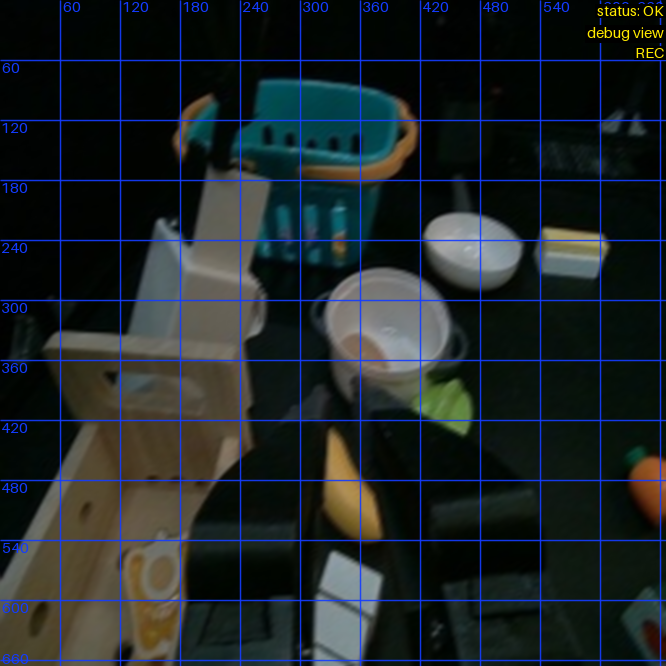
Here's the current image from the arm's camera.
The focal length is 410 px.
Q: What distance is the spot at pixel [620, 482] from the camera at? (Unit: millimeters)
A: ~342 mm.
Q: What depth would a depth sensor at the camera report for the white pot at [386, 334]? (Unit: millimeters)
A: ~434 mm.
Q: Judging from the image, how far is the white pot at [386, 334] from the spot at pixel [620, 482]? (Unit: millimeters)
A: ~229 mm.
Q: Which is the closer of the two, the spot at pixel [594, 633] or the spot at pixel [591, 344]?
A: The spot at pixel [594, 633].
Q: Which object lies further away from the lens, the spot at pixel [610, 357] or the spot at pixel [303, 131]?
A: The spot at pixel [303, 131].
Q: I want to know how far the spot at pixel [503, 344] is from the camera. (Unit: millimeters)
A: ~439 mm.
